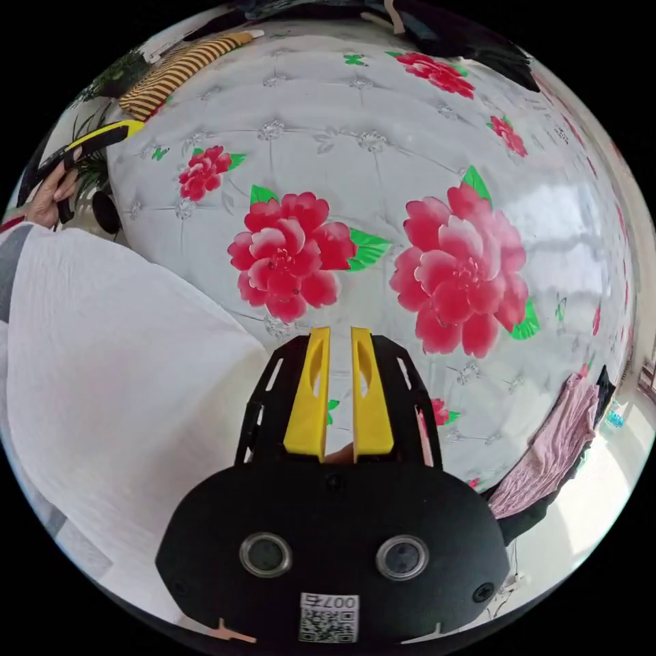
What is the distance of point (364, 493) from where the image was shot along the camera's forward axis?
41mm

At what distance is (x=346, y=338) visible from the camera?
0.574ft

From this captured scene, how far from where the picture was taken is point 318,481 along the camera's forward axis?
0.044 metres

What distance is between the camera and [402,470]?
45 millimetres

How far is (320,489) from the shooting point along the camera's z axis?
0.138 ft

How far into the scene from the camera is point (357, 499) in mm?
39

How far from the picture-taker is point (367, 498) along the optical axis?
3.9 cm

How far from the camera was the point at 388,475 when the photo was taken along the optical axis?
0.044 meters
